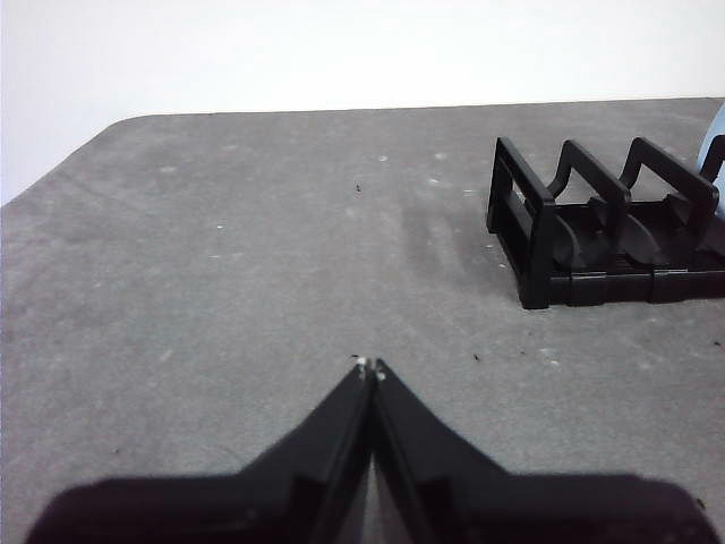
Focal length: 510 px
Operator: Please report the distance between the lens and point (613, 219). (Unit: mm) A rough figure will do. Format: JSON
Robot: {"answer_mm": 330}
Operator: What's the depth to point (664, 342)? (Unit: mm) A rough figure will do. Format: JSON
Robot: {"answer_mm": 316}
Operator: Which is closer to where the photo was taken from, point (5, 495) or point (369, 237)? Format: JSON
Robot: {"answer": "point (5, 495)"}
Operator: Quick one: depth of point (450, 235)? (Unit: mm) A rough figure will do. Format: JSON
Robot: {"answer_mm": 433}
Operator: From the camera, how far is point (214, 164)? (Unit: mm) A rough figure will do. Format: JSON
Robot: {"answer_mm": 576}
